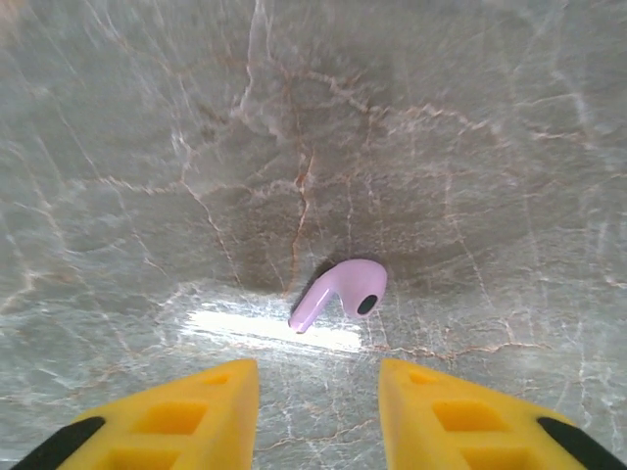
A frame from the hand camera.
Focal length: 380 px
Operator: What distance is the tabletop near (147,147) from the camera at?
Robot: About 10.0 centimeters from the camera.
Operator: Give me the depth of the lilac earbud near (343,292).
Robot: Roughly 10.5 centimeters from the viewpoint.
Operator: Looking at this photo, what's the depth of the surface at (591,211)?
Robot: Somewhere near 10.3 centimeters.
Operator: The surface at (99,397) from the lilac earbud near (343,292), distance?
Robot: About 9.3 centimeters.
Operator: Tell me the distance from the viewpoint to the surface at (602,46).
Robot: Approximately 8.9 centimeters.
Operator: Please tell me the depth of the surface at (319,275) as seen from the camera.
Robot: Roughly 11.1 centimeters from the viewpoint.
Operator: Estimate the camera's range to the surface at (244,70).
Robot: Around 9.4 centimeters.
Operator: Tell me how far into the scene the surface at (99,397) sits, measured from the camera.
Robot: Approximately 12.8 centimeters.
